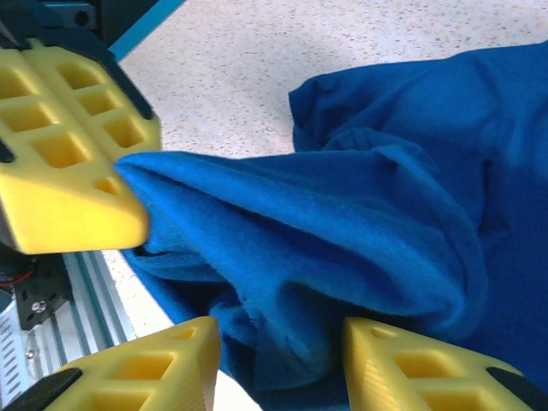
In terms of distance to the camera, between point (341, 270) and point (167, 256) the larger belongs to point (167, 256).
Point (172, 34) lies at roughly 20.7 inches from the camera.
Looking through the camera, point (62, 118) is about 3.7 inches away.
